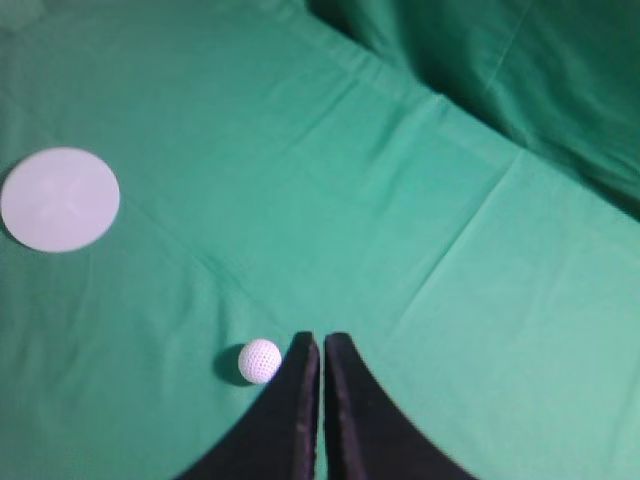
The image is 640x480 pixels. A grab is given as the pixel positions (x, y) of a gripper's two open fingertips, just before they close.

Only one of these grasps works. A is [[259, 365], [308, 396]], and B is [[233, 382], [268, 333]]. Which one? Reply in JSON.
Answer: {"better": "B", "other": "finger_hits_object"}

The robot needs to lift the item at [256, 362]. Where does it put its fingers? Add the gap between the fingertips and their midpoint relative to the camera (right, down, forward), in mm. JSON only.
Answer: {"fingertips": [[229, 374], [288, 349]], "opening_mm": 60, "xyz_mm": [-61, 135, 475]}

